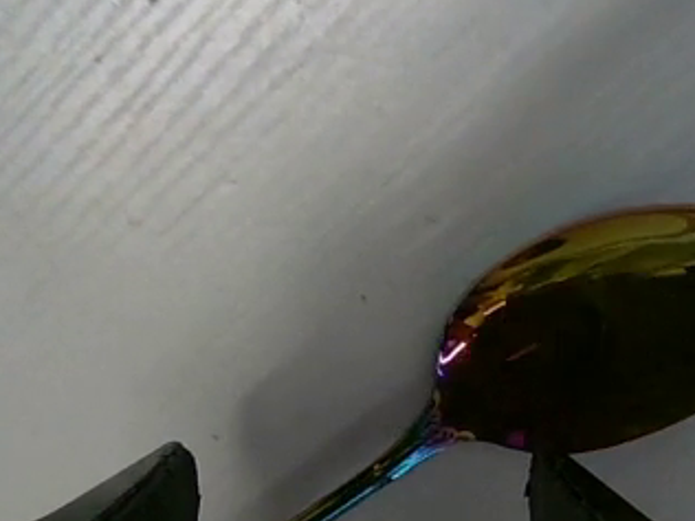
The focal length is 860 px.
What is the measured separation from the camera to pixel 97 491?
0.389ft

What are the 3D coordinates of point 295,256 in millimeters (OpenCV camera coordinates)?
(-9, 0, 159)

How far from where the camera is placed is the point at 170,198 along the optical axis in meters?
0.159

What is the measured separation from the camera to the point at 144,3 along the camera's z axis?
0.152 metres

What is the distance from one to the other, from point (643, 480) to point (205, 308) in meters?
0.092

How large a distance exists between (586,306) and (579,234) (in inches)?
0.47

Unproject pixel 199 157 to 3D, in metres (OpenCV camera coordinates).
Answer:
(-0.026, -0.018, 0.157)

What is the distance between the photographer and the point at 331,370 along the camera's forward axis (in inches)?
6.44

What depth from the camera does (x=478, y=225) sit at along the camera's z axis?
155mm

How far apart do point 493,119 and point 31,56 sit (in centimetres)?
8.0

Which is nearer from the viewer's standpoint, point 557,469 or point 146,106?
point 557,469

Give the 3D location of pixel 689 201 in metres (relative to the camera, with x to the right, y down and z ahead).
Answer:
(0.061, -0.010, 0.151)

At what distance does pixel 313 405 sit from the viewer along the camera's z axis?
0.166 m

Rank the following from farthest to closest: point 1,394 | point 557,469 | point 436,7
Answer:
point 1,394
point 436,7
point 557,469

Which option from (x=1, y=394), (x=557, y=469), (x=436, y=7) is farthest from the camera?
(x=1, y=394)

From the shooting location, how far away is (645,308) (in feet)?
0.445

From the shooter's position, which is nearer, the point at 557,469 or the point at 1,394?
the point at 557,469

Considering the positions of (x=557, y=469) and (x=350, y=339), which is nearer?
(x=557, y=469)

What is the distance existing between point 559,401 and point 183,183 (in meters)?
0.077

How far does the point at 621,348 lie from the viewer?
0.139m

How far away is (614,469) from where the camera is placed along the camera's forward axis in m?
0.164

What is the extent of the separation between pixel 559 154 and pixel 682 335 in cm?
3.8

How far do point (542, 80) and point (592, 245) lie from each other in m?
0.031
